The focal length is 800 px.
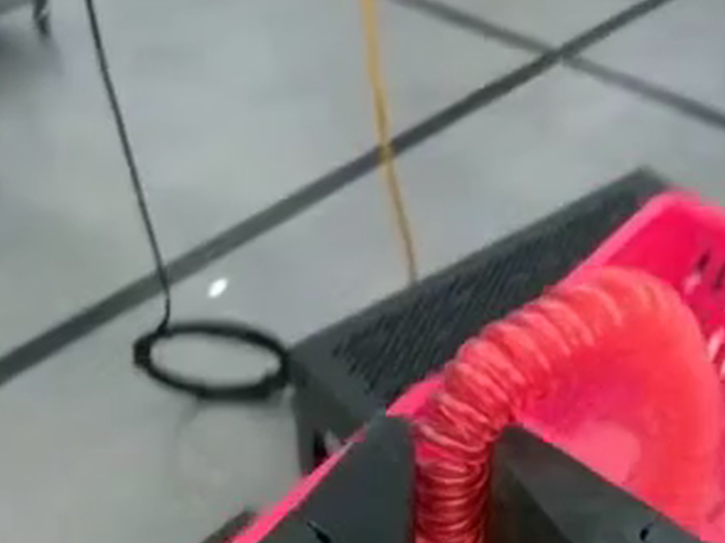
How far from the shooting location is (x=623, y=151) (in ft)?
7.200

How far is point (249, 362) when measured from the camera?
1561 mm

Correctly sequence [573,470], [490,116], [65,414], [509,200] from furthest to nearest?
[490,116] > [509,200] > [65,414] > [573,470]

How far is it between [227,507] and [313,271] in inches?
24.11

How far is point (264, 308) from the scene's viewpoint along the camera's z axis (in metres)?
1.708

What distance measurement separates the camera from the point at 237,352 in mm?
1579

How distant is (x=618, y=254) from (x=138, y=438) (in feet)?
4.470

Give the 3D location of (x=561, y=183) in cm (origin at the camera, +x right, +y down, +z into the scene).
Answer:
(51.6, -22.8, 207.1)

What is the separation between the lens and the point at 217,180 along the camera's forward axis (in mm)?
2071

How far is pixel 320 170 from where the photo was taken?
6.920 feet

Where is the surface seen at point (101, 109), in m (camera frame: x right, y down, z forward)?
(-0.758, -0.470, 2.339)

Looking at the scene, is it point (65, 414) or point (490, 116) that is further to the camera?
point (490, 116)

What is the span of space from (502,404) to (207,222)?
1.892m

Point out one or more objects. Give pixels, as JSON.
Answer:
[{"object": "red coil ring", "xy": [564, 384]}]

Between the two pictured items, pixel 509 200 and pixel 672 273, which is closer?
pixel 672 273

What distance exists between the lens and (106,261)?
6.028 ft

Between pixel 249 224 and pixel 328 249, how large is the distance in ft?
0.707

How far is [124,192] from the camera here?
2.036m
